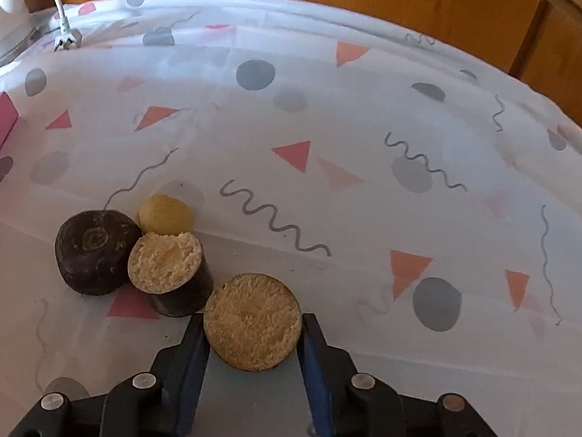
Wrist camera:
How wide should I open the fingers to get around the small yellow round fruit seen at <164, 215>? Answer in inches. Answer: 1.0 inches or so.
